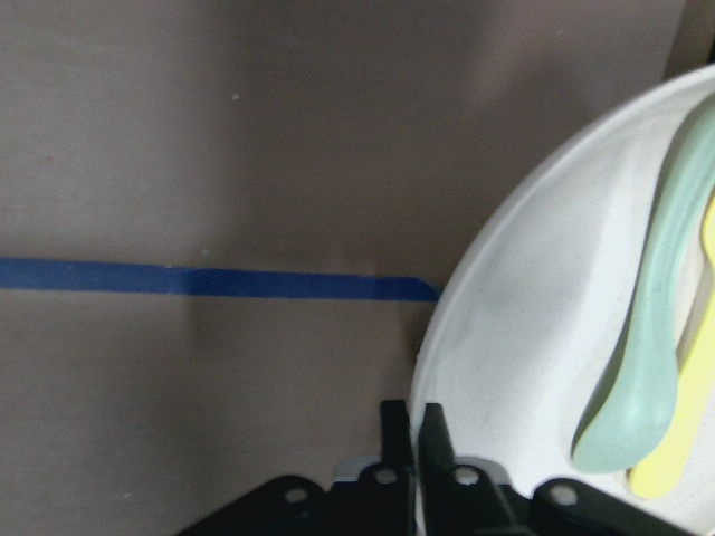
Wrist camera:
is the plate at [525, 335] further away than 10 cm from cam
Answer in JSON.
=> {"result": true}
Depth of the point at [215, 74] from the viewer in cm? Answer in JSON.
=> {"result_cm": 16}
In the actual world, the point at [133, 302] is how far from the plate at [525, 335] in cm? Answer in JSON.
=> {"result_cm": 13}
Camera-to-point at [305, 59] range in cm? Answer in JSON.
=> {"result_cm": 17}
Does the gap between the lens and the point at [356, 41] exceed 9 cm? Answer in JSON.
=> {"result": true}
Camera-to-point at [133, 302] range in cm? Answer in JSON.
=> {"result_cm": 18}
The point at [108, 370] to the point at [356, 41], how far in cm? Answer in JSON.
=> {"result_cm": 14}
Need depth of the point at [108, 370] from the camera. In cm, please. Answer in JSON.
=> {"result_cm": 18}
